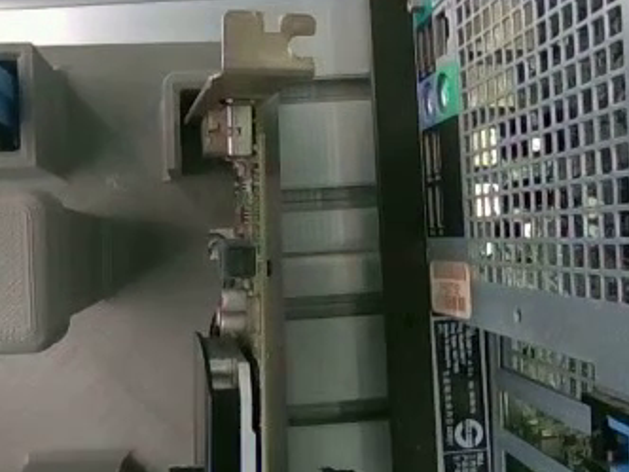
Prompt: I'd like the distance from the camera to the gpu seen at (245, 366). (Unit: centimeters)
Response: 19.3 cm

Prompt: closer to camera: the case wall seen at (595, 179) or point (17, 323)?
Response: point (17, 323)

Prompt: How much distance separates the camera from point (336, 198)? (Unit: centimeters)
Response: 27.9 cm

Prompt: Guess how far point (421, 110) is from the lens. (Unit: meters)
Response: 0.263 m

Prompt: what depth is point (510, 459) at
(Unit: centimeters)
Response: 26.3 cm

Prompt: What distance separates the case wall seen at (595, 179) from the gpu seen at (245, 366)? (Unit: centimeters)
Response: 9.5 cm

